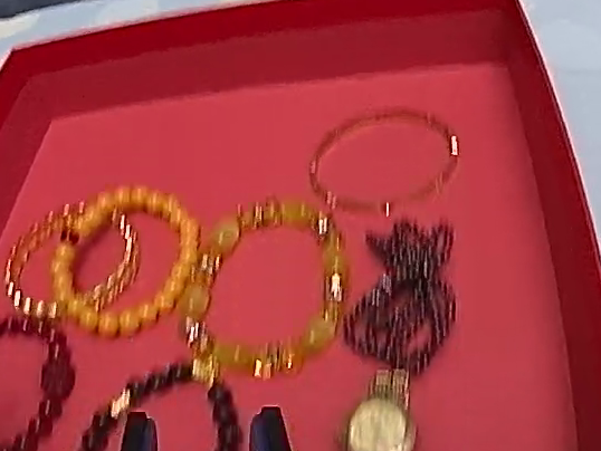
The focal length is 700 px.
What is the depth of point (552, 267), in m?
0.218
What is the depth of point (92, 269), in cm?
28.5
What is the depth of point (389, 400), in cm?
19.3
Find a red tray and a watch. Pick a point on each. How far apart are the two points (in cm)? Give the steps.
Red tray: at (216, 106), depth ≈ 32.9 cm
Watch: at (377, 433), depth ≈ 18.9 cm
Gap in the image plane ≈ 13.2 cm
Depth gap = 32.9 - 18.9 = 14.0 cm
Total distance = √(gap in the image plane² + depth gap²) = √(13.2² + 14.0²) = 19.2 cm
